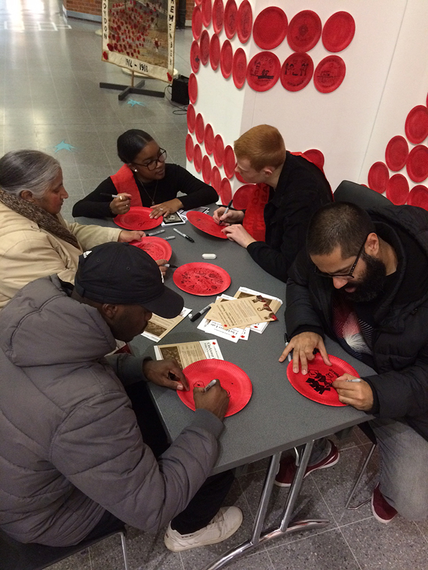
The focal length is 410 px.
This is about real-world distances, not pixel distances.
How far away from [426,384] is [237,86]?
239 centimetres

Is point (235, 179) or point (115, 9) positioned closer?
point (235, 179)

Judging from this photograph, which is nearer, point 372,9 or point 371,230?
point 371,230

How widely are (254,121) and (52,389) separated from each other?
2.53 meters

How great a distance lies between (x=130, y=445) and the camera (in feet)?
3.51

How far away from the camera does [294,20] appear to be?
264cm

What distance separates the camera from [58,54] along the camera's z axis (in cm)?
840

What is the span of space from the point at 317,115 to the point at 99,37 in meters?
8.59

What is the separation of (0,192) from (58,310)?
0.95 metres

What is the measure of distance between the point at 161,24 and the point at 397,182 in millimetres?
3950

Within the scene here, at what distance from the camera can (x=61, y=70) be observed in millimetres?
7641

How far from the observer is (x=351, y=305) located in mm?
1640

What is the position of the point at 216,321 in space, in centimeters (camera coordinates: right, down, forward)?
(1, 15, 166)

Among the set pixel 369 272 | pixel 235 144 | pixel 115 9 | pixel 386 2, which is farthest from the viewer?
pixel 115 9

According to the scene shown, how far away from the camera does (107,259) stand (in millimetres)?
1158

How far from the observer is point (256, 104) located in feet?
9.61

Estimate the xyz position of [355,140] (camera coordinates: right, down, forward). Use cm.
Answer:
(112, -115, 328)

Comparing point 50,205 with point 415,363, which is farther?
point 50,205

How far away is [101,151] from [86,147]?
223 mm

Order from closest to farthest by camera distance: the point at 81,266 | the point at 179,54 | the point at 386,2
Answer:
the point at 81,266, the point at 386,2, the point at 179,54

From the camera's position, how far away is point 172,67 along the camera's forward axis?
5.32 metres

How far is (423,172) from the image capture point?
9.42ft

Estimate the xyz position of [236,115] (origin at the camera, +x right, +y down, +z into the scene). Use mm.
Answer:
(169, -1247, 3053)
